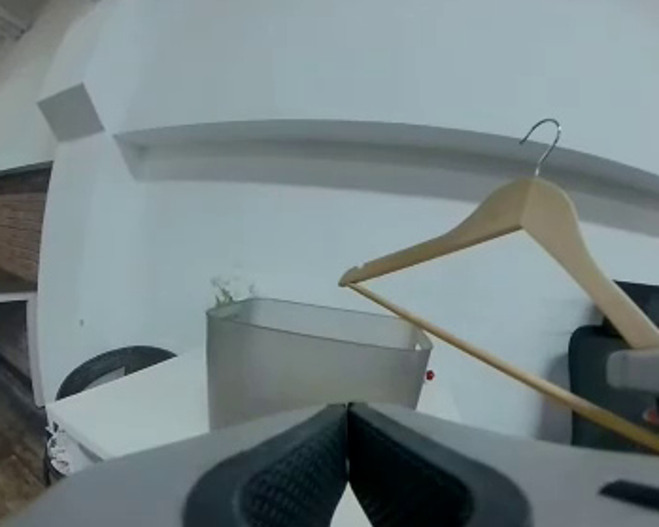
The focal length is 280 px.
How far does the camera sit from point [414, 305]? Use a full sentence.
Seen from the camera, point [414, 305] lies at a depth of 827 millimeters.
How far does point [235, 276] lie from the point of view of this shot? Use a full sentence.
From where the picture was taken, point [235, 276] is about 949 millimeters away.
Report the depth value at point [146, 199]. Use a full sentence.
From the lens, point [146, 199] is about 1047 millimeters away.
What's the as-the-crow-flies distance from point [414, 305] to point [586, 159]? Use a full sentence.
distance from point [414, 305] to point [586, 159] is roughly 676 millimeters
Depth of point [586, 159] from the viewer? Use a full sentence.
Along the camera's viewing axis, point [586, 159] is 619 millimeters out.
